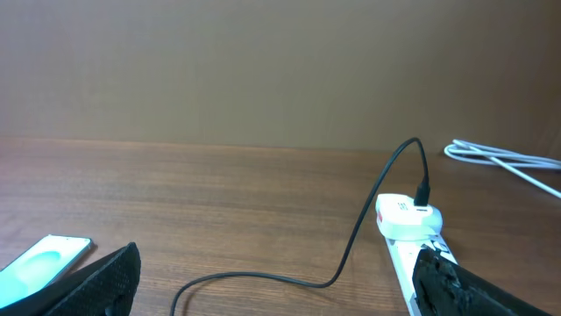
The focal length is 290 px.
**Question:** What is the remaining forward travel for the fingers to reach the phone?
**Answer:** 175 millimeters

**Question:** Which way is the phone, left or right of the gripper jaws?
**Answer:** left

